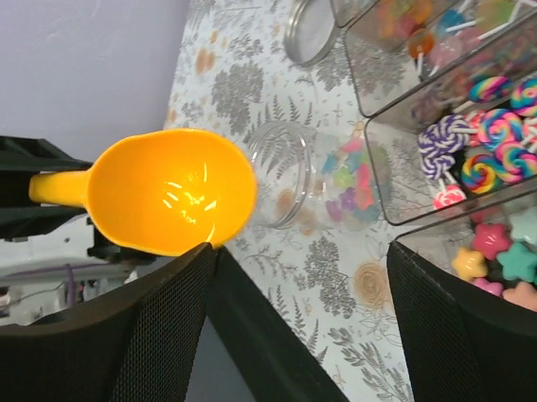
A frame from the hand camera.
### The orange scoop, left or right of the fingertips, and how much? Use a full sentence.
I need to move sideways to line up with the orange scoop, and the move is 7 cm to the left.

### I want to know the distance between the gripper fingertips and the round metal jar lid. Reply in plain English.
Straight-line range from the fingertips to the round metal jar lid: 33 cm.

### How far should the end effector advance along its axis to be level with the orange scoop? Use a full sentence.
In the gripper's forward direction, the gap from the tips to the orange scoop measures 5 cm.

